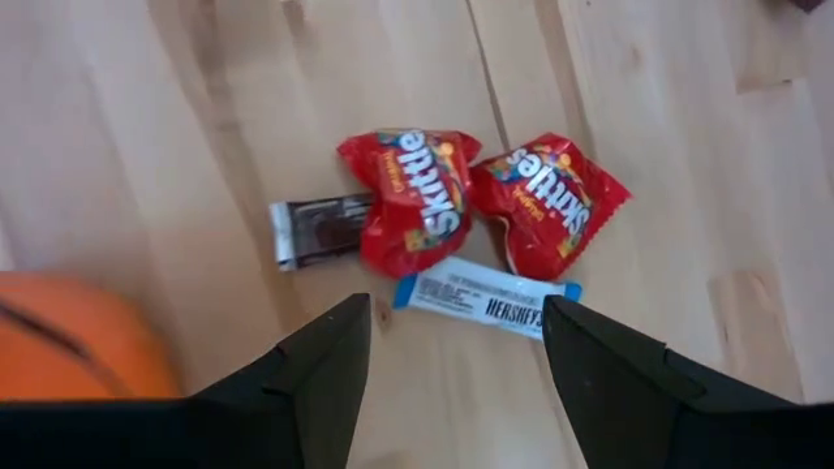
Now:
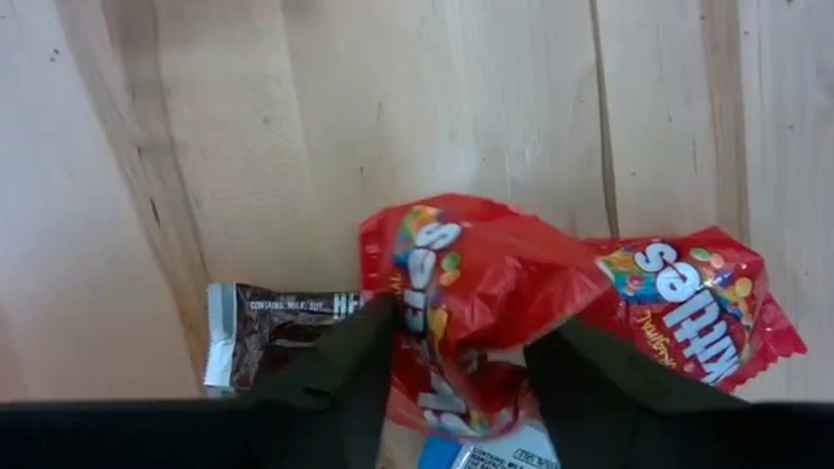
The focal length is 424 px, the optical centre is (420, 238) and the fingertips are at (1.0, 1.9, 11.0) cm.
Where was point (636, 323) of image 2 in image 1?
[513, 194]
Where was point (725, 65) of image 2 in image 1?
[557, 42]
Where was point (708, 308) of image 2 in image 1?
[549, 175]
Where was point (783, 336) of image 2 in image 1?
[618, 192]
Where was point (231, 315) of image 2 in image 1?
[286, 219]
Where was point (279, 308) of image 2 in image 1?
[313, 208]
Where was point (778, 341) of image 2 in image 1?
[615, 195]
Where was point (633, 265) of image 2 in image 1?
[505, 163]
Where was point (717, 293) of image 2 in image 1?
[551, 166]
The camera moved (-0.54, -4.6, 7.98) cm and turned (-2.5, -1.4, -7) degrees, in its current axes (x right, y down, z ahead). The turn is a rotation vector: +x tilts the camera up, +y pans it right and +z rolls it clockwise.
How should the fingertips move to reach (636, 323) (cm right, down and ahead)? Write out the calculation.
Match in image 1: (513, 194)
Lens distortion: small
Without the rotation = (513, 194) rotated by (2.5, 1.4, 7) degrees = (530, 187)
Parallax in y = 187 - 323 = -136 px
Pixels from centre = 187 - 238 = -51 px
Depth = (focal length × move down - pixels from centre × move ahead) / parallax = (424 × (-4.6) - (-51) × 7.98) / (-136) = (-1950.4 - (-406.98)) / (-136) = -1543.42 / (-136) = 11.3 cm
Right of the camera = (x - centre x) × depth / focal length = (636 - 420) × 11.3 / 424 = 5.8 cm
Down from the camera = (y - centre y) × depth / focal length = (323 - 238) × 11.3 / 424 = 2.3 cm
From the fingertips = (right, down, depth) - fingertips = (5.8, 2.3, 11.3) - (1.0, 1.9, 11.0) = (4.8, 0.4, 0.3) cm
Would the fingertips close on that exact spot? maybe
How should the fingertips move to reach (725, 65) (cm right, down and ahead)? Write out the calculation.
Match in image 1: (557, 42)
Lens distortion: small
Without the rotation = (557, 42) rotated by (2.5, 1.4, 7) degrees = (596, 37)
Parallax in x = 596 - 725 = -129 px
Pixels from centre = 596 - 420 = 176 px
Depth = (focal length × move right - pixels from centre × move ahead) / parallax = (424 × (-0.54) - 176 × 7.98) / (-129) = (-228.96 - 1404.48) / (-129) = -1633.44 / (-129) = 12.7 cm
Right of the camera = (x - centre x) × depth / focal length = (725 - 420) × 12.7 / 424 = 9.1 cm
Down from the camera = (y - centre y) × depth / focal length = (65 - 238) × 12.7 / 424 = -5.2 cm
From the fingertips = (right, down, depth) - fingertips = (9.1, -5.2, 12.7) - (1.0, 1.9, 11.0) = (8.1, -7.1, 1.7) cm
Would the fingertips close on that exact spot? no
